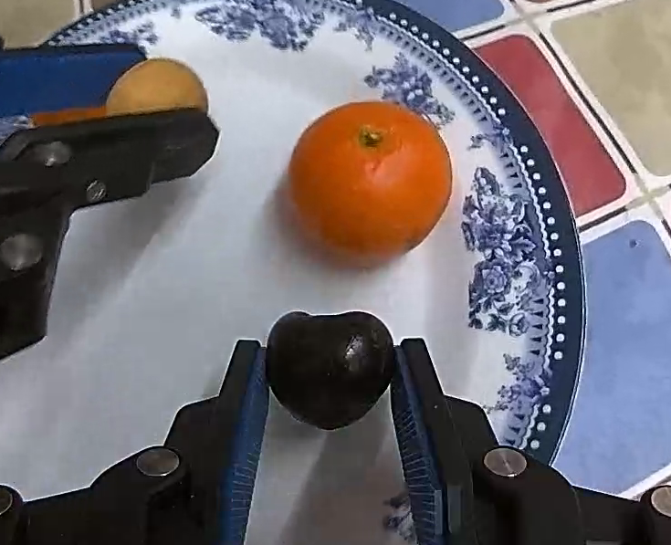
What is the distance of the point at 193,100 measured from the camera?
0.137 meters

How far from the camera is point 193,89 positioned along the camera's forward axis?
0.449 ft

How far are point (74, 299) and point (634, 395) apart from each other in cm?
16.1

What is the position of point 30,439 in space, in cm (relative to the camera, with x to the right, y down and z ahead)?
(-8.9, 5.2, 14.4)

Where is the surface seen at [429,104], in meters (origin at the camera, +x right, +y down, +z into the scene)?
(0.027, -0.048, 0.155)

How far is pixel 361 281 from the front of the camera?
0.488 ft

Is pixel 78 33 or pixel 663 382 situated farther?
pixel 78 33

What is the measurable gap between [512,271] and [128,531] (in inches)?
4.20

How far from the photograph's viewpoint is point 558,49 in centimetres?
16.8

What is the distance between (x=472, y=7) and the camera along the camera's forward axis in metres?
0.178

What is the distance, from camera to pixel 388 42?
16.1 cm

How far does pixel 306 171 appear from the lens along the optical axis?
133 mm

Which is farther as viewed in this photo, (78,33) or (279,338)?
(78,33)

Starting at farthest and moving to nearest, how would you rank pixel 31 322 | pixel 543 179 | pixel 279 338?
pixel 543 179 → pixel 279 338 → pixel 31 322

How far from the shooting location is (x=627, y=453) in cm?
12.9

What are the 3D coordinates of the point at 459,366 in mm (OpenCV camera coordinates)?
(30, 23, 134)

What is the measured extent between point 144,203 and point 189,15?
69mm

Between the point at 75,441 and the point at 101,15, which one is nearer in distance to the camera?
the point at 75,441

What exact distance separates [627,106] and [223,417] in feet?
0.501

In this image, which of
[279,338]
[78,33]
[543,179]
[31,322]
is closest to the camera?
[31,322]

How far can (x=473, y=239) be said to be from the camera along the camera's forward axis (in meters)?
0.143

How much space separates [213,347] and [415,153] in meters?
0.073

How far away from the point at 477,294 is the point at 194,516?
0.090m
